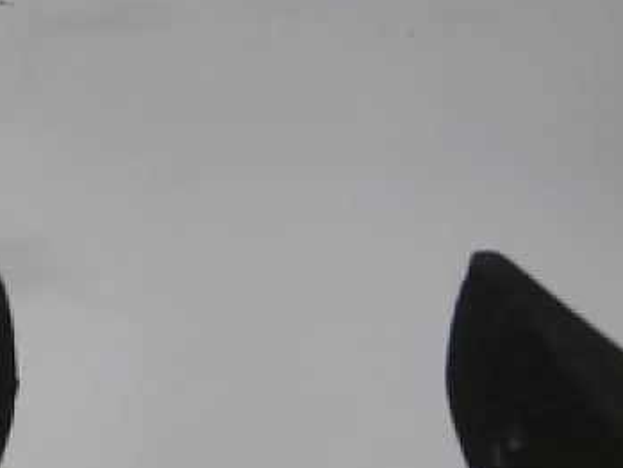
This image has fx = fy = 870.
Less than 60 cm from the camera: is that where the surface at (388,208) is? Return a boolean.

True

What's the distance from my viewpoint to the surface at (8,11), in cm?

It's 44.6 cm away.

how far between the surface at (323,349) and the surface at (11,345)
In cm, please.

It comes to 25.6 cm.

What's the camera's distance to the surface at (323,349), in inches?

14.5 in, roughly.

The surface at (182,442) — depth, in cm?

That's 34.0 cm.

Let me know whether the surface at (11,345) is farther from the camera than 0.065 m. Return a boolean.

True

